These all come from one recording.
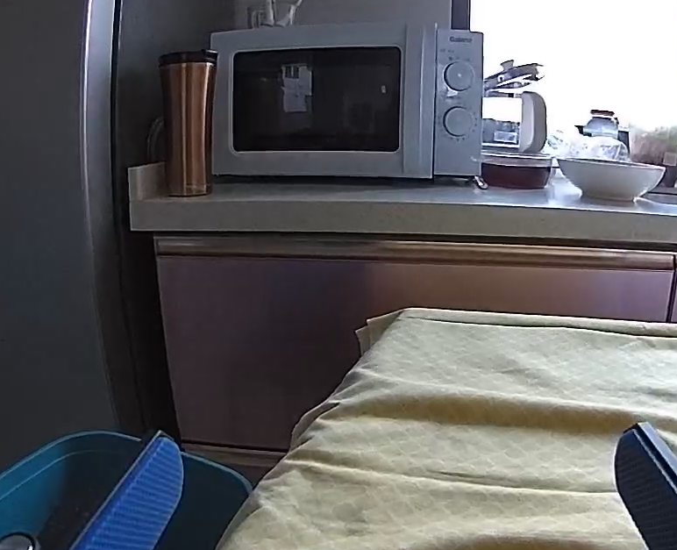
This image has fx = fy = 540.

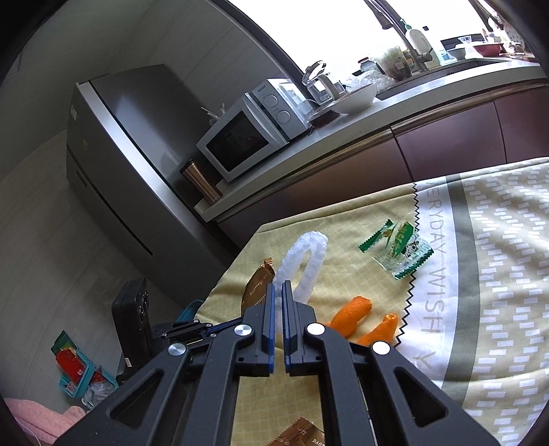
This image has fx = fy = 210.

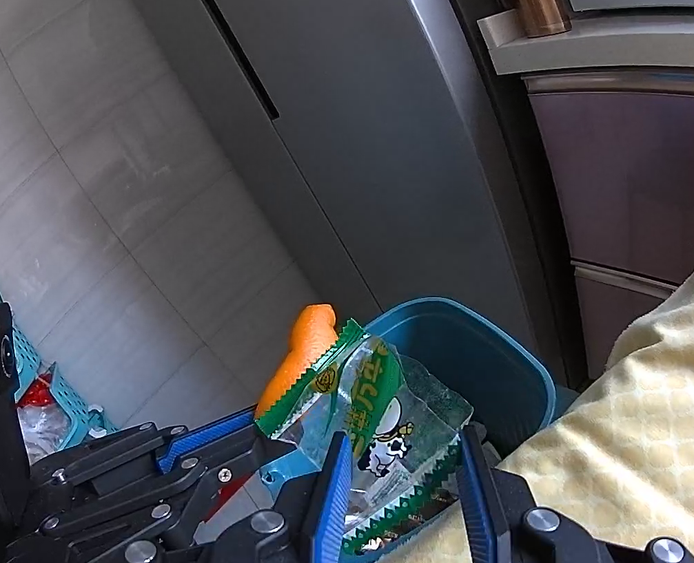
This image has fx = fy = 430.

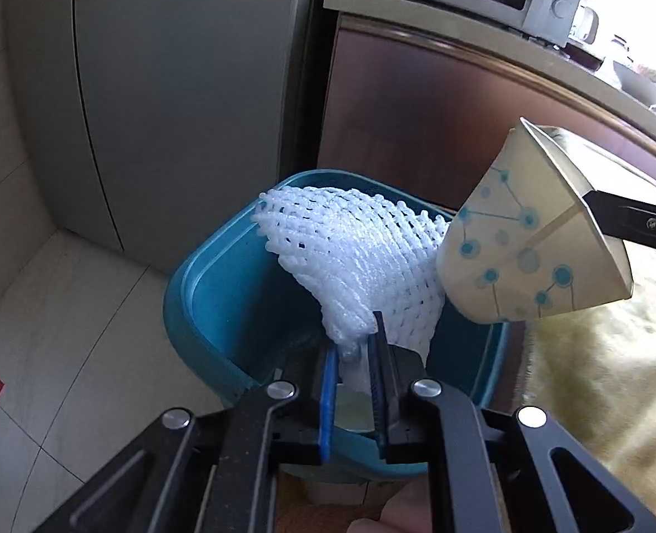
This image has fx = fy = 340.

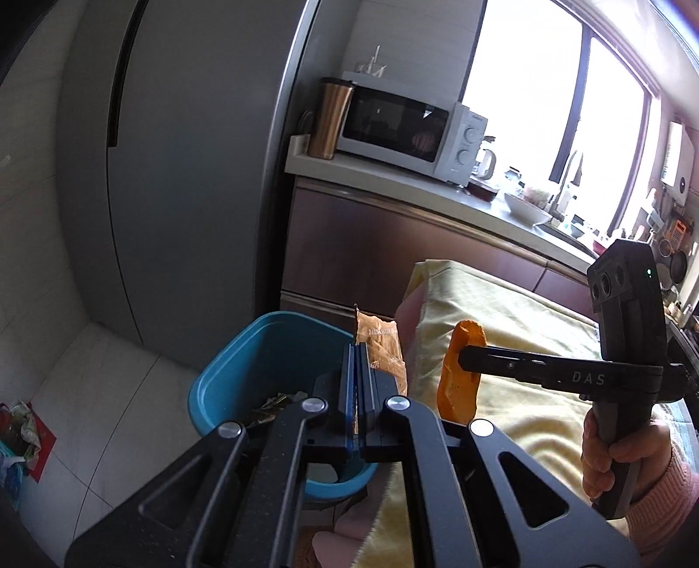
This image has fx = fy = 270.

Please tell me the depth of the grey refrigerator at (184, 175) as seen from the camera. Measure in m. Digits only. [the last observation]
0.475
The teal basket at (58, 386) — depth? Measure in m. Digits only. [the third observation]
0.970
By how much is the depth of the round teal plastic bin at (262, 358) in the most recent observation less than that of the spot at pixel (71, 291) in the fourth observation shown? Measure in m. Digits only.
0.531
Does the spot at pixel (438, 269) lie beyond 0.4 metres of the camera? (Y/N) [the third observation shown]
Y.
